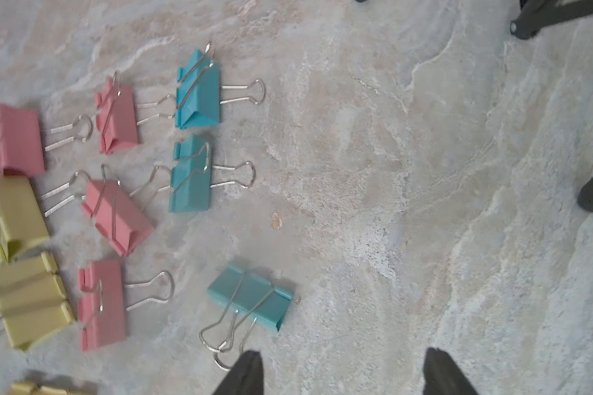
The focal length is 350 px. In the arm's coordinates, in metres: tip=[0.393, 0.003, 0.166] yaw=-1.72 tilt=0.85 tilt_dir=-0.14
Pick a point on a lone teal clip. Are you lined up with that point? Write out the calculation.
Lone teal clip: at (249, 304)
Spot straight below the gripper: (345, 337)
Offset right in the picture ≈ -0.062 m
Offset up in the picture ≈ 0.019 m
Picture right, in the arm's axes = (cos(yaw), sin(yaw)) = (cos(-1.72), sin(-1.72)) = (-0.149, -0.989)
Picture up, in the arm's axes = (-sin(yaw), cos(yaw)) = (0.989, -0.149)
Move = offset right × picture right + offset up × picture up = -0.062 × (-0.149, -0.989) + 0.019 × (0.989, -0.149) = (0.028, 0.058) m
Target = tip + move = (0.393, 0.003) + (0.028, 0.058) = (0.421, 0.061) m
Length of the move = √(0.028² + 0.058²) = 0.064 m
Lined up (within 0.02 m)? 0.064 ≥ 0.02, so no
